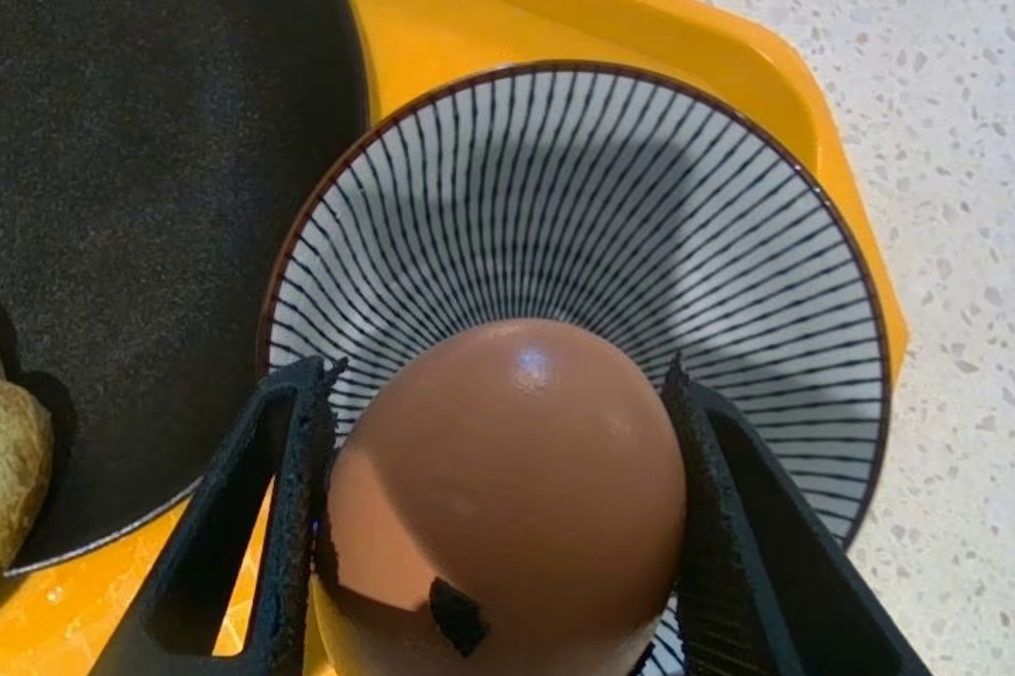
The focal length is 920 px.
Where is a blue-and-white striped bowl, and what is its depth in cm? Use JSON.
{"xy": [587, 202], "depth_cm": 16.8}
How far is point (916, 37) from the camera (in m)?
0.250
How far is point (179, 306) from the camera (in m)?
0.197
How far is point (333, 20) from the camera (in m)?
0.192
